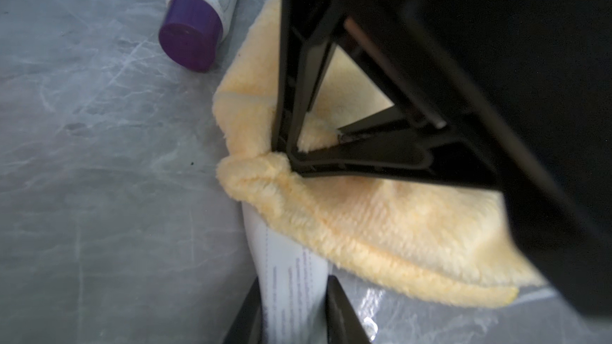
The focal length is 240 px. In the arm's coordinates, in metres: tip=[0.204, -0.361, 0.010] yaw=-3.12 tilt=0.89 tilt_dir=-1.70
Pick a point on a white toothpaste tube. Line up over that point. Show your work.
White toothpaste tube: at (284, 259)
Where the gripper would land: (299, 287)
Error right in the picture ≈ -0.008 m
Error up in the picture ≈ 0.010 m
Picture right, in the arm's axes = (cos(yaw), sin(yaw)) = (cos(-3.12), sin(-3.12)) = (-1.000, -0.022)
Picture up, in the arm's axes = (-sin(yaw), cos(yaw)) = (0.022, -1.000)
Move = error right * picture right + error up * picture up = -0.008 * (-1.000, -0.022) + 0.010 * (0.022, -1.000) = (0.008, -0.010) m
New position = tip + move = (0.204, -0.361) + (0.008, -0.010) = (0.212, -0.371) m
Distance to move = sqrt(0.008^2 + (-0.010)^2) = 0.013 m
Lined up before the move (within 0.02 m)? 0.013 < 0.02, so yes
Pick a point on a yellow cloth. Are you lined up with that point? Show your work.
Yellow cloth: at (387, 230)
Where the gripper would land: (299, 287)
Error right in the picture ≈ 0.027 m
Error up in the picture ≈ 0.018 m
Picture right, in the arm's axes = (cos(yaw), sin(yaw)) = (cos(-3.12), sin(-3.12)) = (-1.000, -0.022)
Picture up, in the arm's axes = (-sin(yaw), cos(yaw)) = (0.022, -1.000)
Move = error right * picture right + error up * picture up = 0.027 * (-1.000, -0.022) + 0.018 * (0.022, -1.000) = (-0.027, -0.019) m
New position = tip + move = (0.204, -0.361) + (-0.027, -0.019) = (0.177, -0.380) m
Distance to move = sqrt((-0.027)^2 + (-0.019)^2) = 0.033 m
Lined up (within 0.02 m)? 0.033 >= 0.02, so no
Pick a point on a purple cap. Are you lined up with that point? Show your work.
Purple cap: at (192, 32)
Where the gripper would land: (299, 287)
Error right in the picture ≈ -0.052 m
Error up in the picture ≈ 0.099 m
Picture right, in the arm's axes = (cos(yaw), sin(yaw)) = (cos(-3.12), sin(-3.12)) = (-1.000, -0.022)
Picture up, in the arm's axes = (-sin(yaw), cos(yaw)) = (0.022, -1.000)
Move = error right * picture right + error up * picture up = -0.052 * (-1.000, -0.022) + 0.099 * (0.022, -1.000) = (0.054, -0.098) m
New position = tip + move = (0.204, -0.361) + (0.054, -0.098) = (0.258, -0.459) m
Distance to move = sqrt(0.054^2 + (-0.098)^2) = 0.112 m
Lined up (within 0.02 m)? 0.112 >= 0.02, so no
